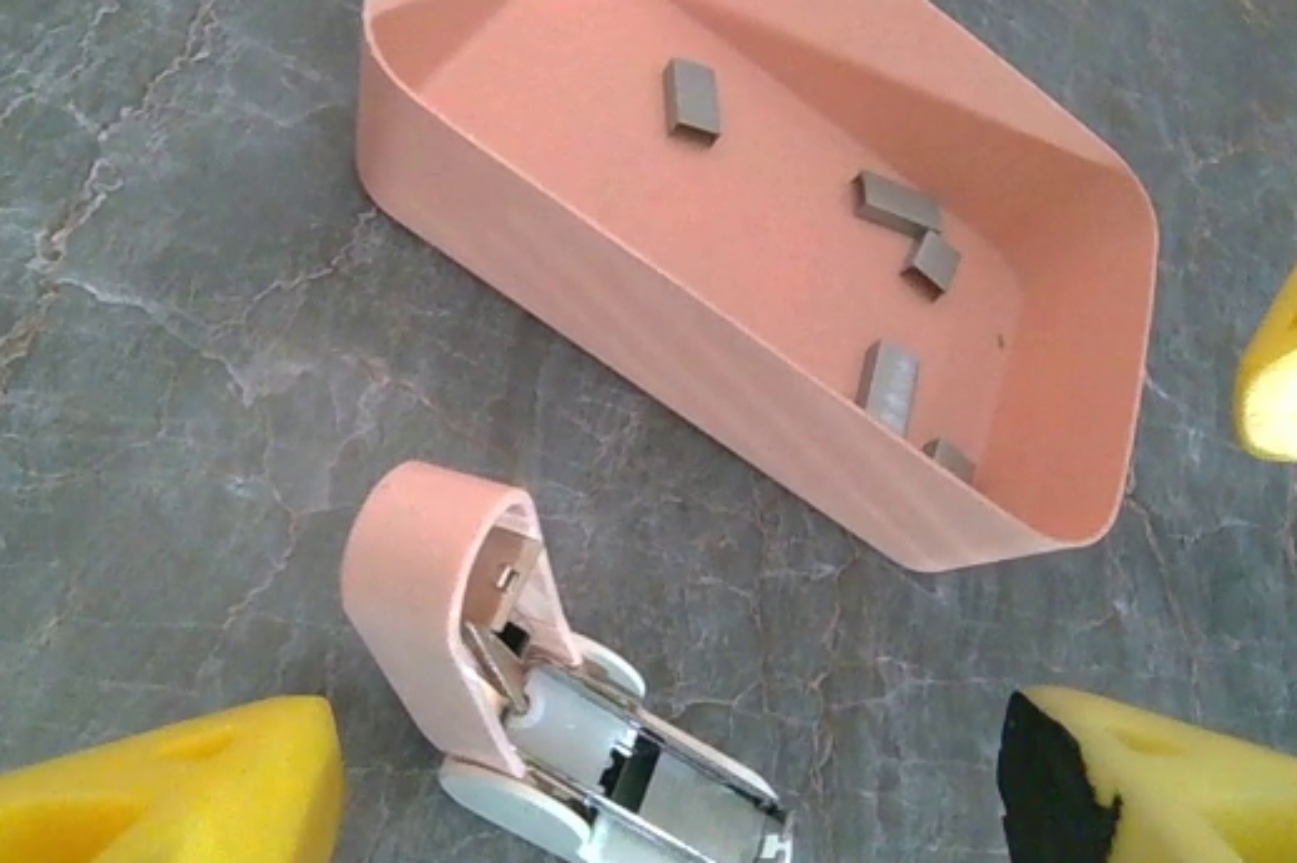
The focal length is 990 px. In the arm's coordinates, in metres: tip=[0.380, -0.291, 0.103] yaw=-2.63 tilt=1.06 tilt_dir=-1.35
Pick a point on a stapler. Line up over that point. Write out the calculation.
Stapler: pixel (538, 691)
Where the gripper would land: (434, 832)
Offset right in the image ≈ 0.009 m
Offset up in the image ≈ 0.020 m
Image right, in the arm's axes = (cos(yaw), sin(yaw)) = (cos(-2.63), sin(-2.63)) = (-0.872, -0.490)
Image up, in the arm's axes = (-sin(yaw), cos(yaw)) = (0.490, -0.872)
Move = offset right * image right + offset up * image up = 0.009 * (-0.872, -0.490) + 0.020 * (0.490, -0.872) = (0.002, -0.022) m
Goal = tip + move = (0.380, -0.291) + (0.002, -0.022) = (0.382, -0.313) m
Distance to move = sqrt(0.002^2 + (-0.022)^2) = 0.022 m
Already lined up (within 0.02 m)? 0.022 >= 0.02, so no
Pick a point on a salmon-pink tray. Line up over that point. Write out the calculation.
Salmon-pink tray: pixel (618, 289)
Where the gripper would land: (434, 832)
Offset right in the image ≈ 0.016 m
Offset up in the image ≈ 0.092 m
Image right, in the arm's axes = (cos(yaw), sin(yaw)) = (cos(-2.63), sin(-2.63)) = (-0.872, -0.490)
Image up, in the arm's axes = (-sin(yaw), cos(yaw)) = (0.490, -0.872)
Move = offset right * image right + offset up * image up = 0.016 * (-0.872, -0.490) + 0.092 * (0.490, -0.872) = (0.031, -0.088) m
Goal = tip + move = (0.380, -0.291) + (0.031, -0.088) = (0.411, -0.379) m
Distance to move = sqrt(0.031^2 + (-0.088)^2) = 0.093 m
Already lined up (within 0.02 m)? 0.093 >= 0.02, so no
